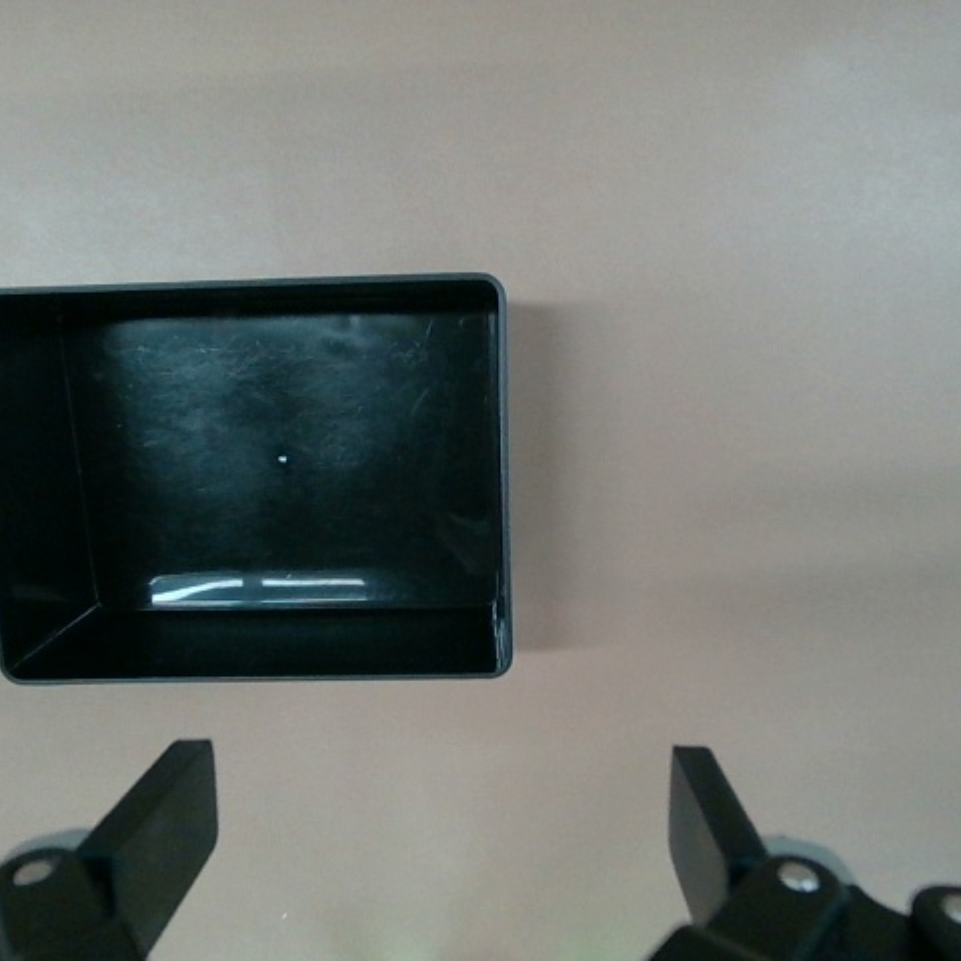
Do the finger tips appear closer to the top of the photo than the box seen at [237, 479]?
no
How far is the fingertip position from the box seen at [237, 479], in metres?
0.435 m
